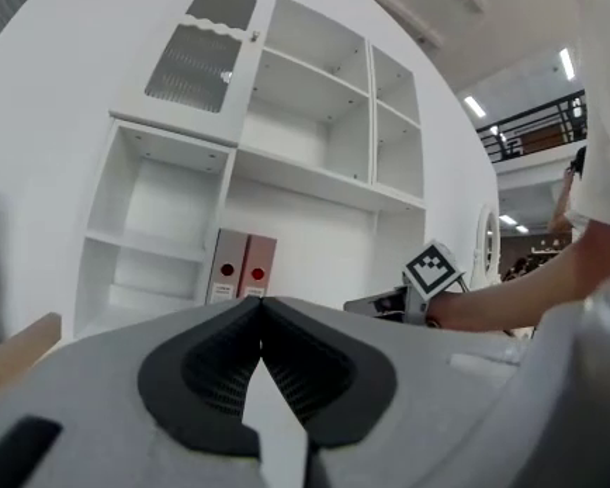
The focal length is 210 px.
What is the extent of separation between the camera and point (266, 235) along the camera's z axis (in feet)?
2.408

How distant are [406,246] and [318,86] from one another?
668 millimetres

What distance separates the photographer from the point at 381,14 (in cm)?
106.0

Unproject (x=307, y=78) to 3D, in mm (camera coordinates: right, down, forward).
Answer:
(29, -509, 539)

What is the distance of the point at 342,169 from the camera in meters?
0.728

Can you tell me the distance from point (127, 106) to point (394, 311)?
0.623 metres

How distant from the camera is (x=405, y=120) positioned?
70.9cm

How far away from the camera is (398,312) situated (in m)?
0.312

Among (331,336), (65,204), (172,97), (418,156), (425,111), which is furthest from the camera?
(425,111)

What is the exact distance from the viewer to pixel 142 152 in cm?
44.9

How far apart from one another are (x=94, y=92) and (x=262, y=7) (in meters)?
0.650

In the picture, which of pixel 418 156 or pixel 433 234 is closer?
pixel 418 156

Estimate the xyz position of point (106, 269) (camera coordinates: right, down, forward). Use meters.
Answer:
(-0.523, 0.100, 0.430)

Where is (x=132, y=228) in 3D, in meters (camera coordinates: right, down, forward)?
(-0.520, -0.024, 0.520)

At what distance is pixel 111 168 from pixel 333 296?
859 millimetres

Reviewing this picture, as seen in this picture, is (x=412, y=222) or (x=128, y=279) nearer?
(x=128, y=279)

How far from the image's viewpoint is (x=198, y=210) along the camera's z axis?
0.611 m

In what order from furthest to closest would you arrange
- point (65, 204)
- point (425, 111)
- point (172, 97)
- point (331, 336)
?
point (425, 111), point (65, 204), point (172, 97), point (331, 336)

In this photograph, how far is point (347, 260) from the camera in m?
0.910

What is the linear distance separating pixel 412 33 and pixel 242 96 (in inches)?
246.00

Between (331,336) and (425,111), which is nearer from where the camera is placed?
(331,336)

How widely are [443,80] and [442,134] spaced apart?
0.693 m

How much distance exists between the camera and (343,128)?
2.399 feet
